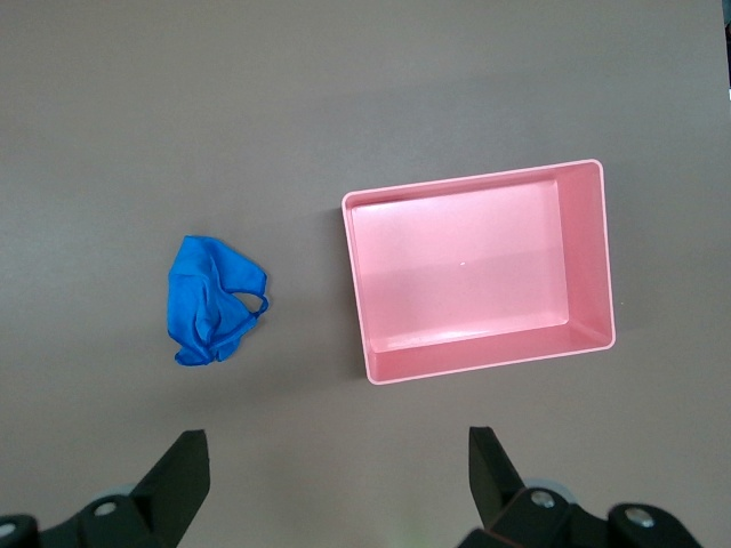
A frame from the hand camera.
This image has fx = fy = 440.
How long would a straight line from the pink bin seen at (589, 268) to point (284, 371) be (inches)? about 17.6 in
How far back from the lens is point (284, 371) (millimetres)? about 647 mm
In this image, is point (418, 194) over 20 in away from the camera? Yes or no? yes
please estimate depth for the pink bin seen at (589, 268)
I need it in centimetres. about 58.7 cm
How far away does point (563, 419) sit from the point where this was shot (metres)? about 0.671 m
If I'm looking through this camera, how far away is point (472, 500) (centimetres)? about 68.1 cm
